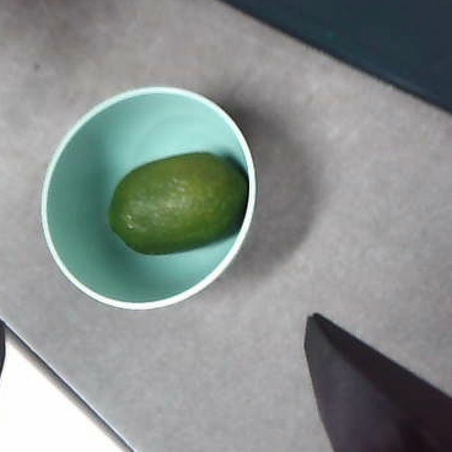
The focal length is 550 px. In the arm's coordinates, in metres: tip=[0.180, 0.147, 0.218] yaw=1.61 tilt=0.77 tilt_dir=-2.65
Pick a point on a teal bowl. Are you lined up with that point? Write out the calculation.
Teal bowl: pixel (143, 125)
Where the gripper would land if lowered straight down: (295, 359)
Error right in the image ~ -0.074 m
Error up in the image ~ 0.131 m
Image right, in the arm's axes = (cos(yaw), sin(yaw)) = (cos(1.61), sin(1.61)) = (-0.039, 0.999)
Image up, in the arm's axes = (-sin(yaw), cos(yaw)) = (-0.999, -0.039)
Move = error right * image right + error up * image up = -0.074 * (-0.039, 0.999) + 0.131 * (-0.999, -0.039) = (-0.128, -0.079) m
Goal = tip + move = (0.180, 0.147) + (-0.128, -0.079) = (0.052, 0.068) m
Length of the move = sqrt((-0.128)**2 + (-0.079)**2) = 0.150 m
Lined up (within 0.02 m)? 0.150 >= 0.02, so no
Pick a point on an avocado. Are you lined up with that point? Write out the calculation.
Avocado: pixel (176, 203)
Where the gripper would land if lowered straight down: (295, 359)
Error right in the image ~ -0.048 m
Error up in the image ~ 0.077 m
Image right, in the arm's axes = (cos(yaw), sin(yaw)) = (cos(1.61), sin(1.61)) = (-0.039, 0.999)
Image up, in the arm's axes = (-sin(yaw), cos(yaw)) = (-0.999, -0.039)
Move = error right * image right + error up * image up = -0.048 * (-0.039, 0.999) + 0.077 * (-0.999, -0.039) = (-0.075, -0.051) m
Goal = tip + move = (0.180, 0.147) + (-0.075, -0.051) = (0.105, 0.096) m
Length of the move = sqrt((-0.075)**2 + (-0.051)**2) = 0.091 m
Lined up (within 0.02 m)? 0.091 >= 0.02, so no
